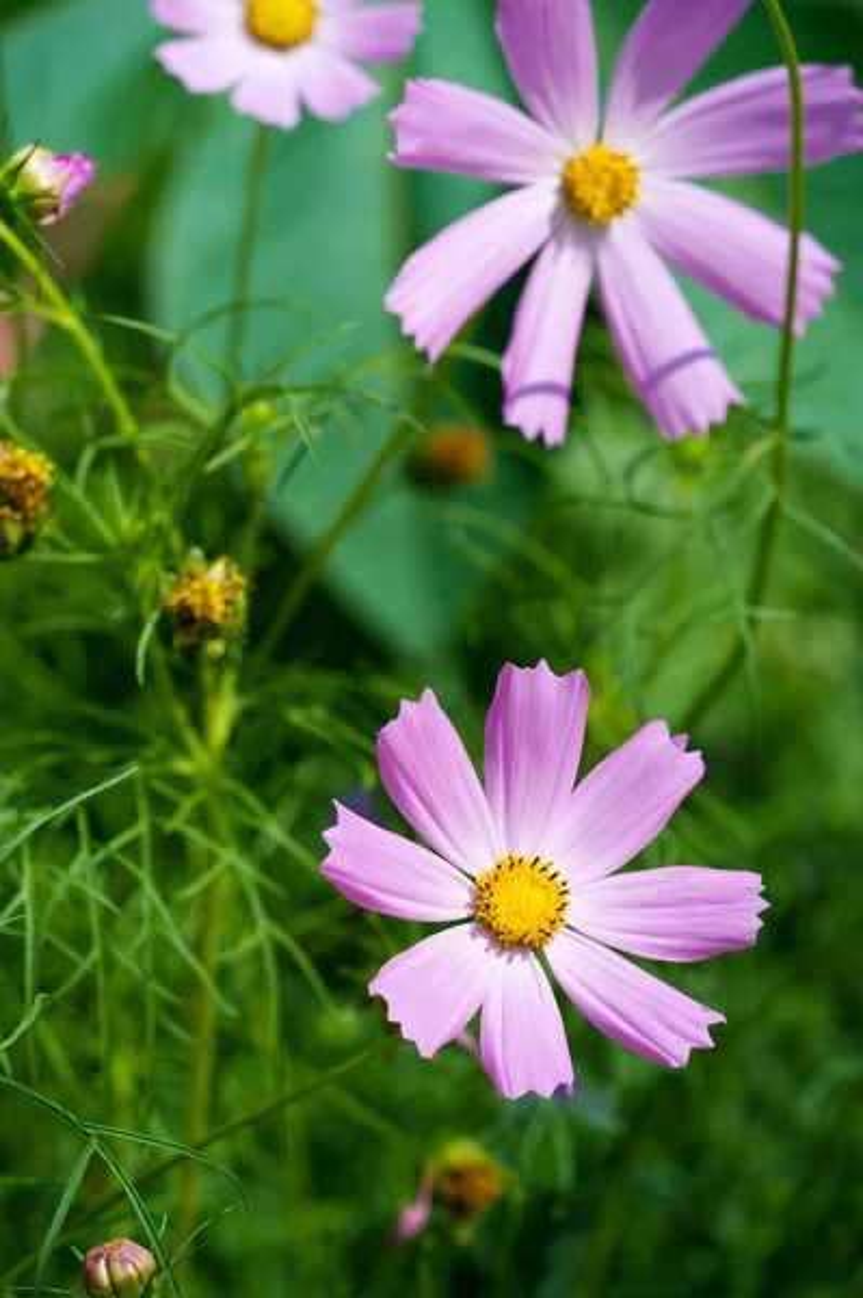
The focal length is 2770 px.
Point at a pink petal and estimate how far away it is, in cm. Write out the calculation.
Pixel: (548, 338)
Opposite edges: (528, 440), (567, 223)
Apparent span = sqrt((567 - 528)**2 + (440 - 223)**2) = 220 px
True span ~ 3.8 cm
Distance = focal length * true span / apparent span = 2770 * 3.8 / 220 = 47.8 cm
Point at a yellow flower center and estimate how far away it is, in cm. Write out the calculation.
Pixel: (522, 901)
Opposite edges: (476, 881), (565, 920)
Apparent span = sqrt((565 - 476)**2 + (920 - 881)**2) = 97 px
True span ~ 1.5 cm
Distance = focal length * true span / apparent span = 2770 * 1.5 / 97 = 42.8 cm
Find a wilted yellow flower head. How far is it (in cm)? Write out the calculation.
Pixel: (206, 598)
Opposite edges: (200, 641), (213, 561)
Apparent span = sqrt((213 - 200)**2 + (641 - 561)**2) = 81 px
True span ~ 1.4 cm
Distance = focal length * true span / apparent span = 2770 * 1.4 / 81 = 47.9 cm
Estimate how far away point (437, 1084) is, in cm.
65.1
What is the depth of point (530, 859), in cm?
43.5
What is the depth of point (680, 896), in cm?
42.5
